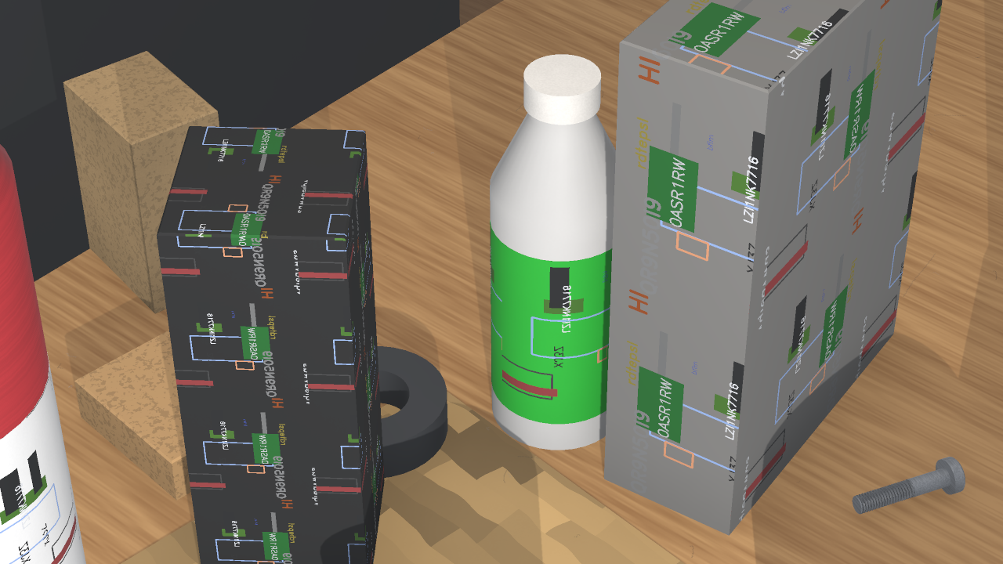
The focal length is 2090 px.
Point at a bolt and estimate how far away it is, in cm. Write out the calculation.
Location: (914, 486)
Edge pixels: (854, 507), (963, 471)
Apparent size = sqrt((963 - 854)^2 + (507 - 471)^2) = 115 px
Real size: about 4.9 cm
Distance from the camera = focal length * real size / apparent size = 2090 * 4.9 / 115 = 89.1 cm
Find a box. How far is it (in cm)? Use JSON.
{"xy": [131, 160], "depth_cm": 91.3}
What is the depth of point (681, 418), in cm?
83.0
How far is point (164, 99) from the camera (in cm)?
93.2
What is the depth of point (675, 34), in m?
0.746
